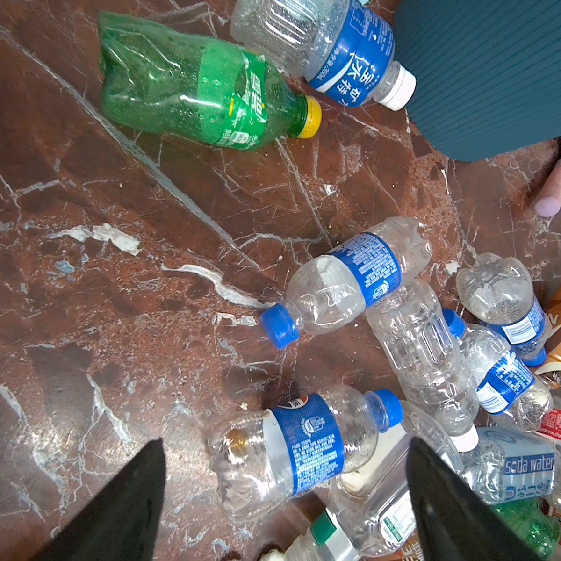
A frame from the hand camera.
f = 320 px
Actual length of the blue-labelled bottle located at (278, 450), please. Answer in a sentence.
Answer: The longest measurement of the blue-labelled bottle located at (278, 450) is around 15.4 cm.
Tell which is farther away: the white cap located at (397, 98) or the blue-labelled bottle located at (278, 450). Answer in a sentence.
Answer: Between the white cap located at (397, 98) and the blue-labelled bottle located at (278, 450), the more distant from the lens is the white cap.
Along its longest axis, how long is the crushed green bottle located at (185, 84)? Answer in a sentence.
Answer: At full length, the crushed green bottle located at (185, 84) measures close to 15.7 cm.
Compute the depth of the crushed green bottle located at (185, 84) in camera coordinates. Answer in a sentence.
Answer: The crushed green bottle located at (185, 84) sits 19.2 cm from the camera.
